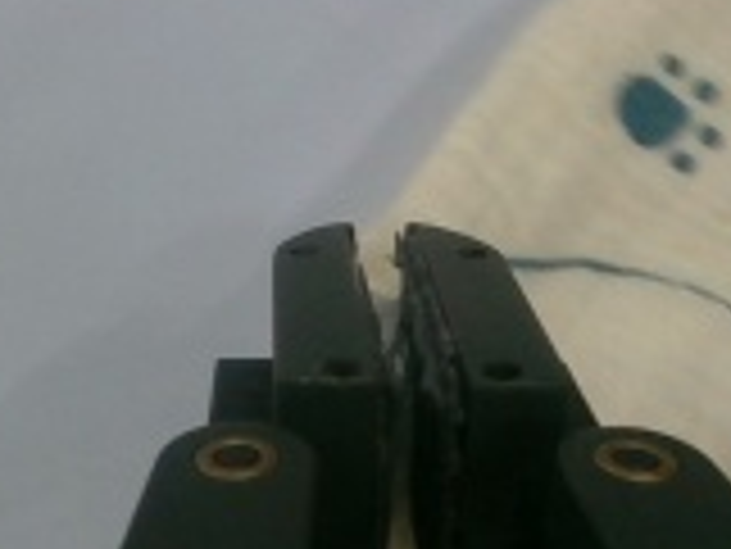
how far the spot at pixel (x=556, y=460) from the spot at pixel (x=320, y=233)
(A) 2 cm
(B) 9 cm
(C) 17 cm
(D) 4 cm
(D) 4 cm
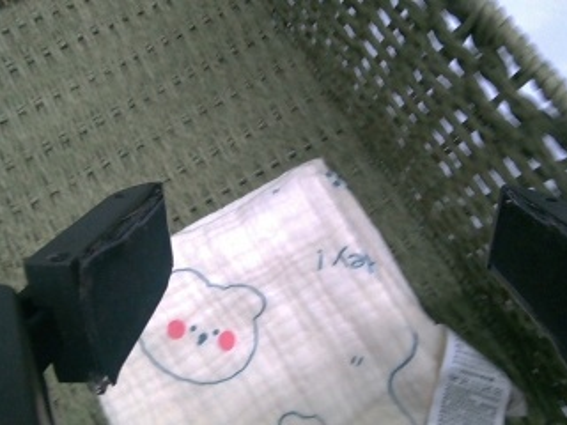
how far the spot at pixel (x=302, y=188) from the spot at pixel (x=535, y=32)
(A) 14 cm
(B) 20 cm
(B) 20 cm
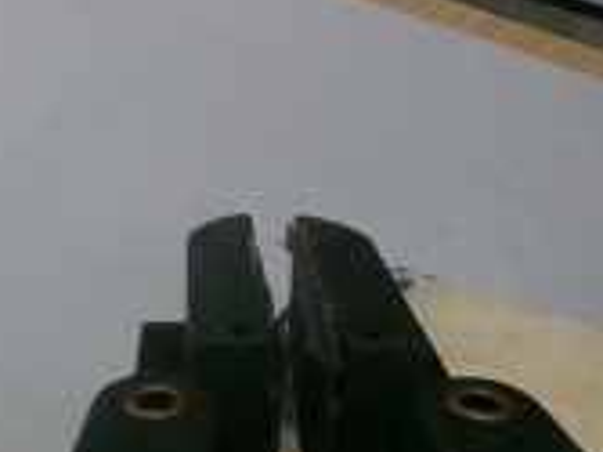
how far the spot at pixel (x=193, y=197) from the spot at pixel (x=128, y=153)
2 cm
